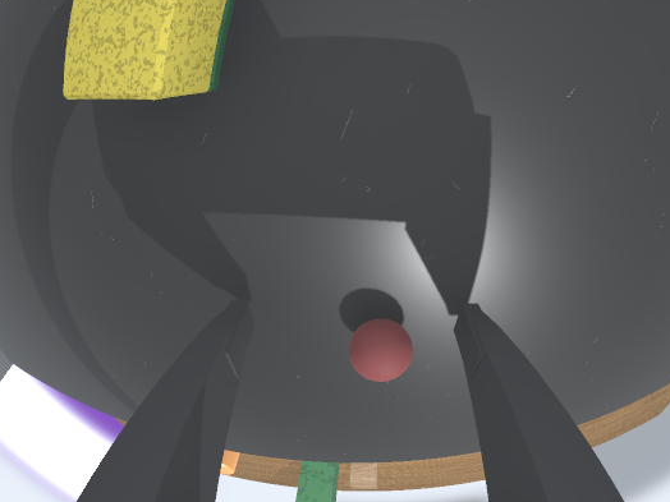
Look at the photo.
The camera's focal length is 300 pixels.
Prompt: In this picture, how far from the camera is the sponge seen at (154, 24)? Tell me briefly.
Response: I'd estimate 6cm.

Prompt: How far from the camera would you say the point at (499, 139) is? Tell me briefly.
Response: Depth: 10cm.

Prompt: the point at (348, 323) or the ball seen at (380, 350) nearer to camera
Tell me briefly.
Response: Going with the ball seen at (380, 350).

Prompt: How far into the scene is the point at (127, 194), counting from the camera? Tell me briefly.
Response: The point at (127, 194) sits about 14cm away.

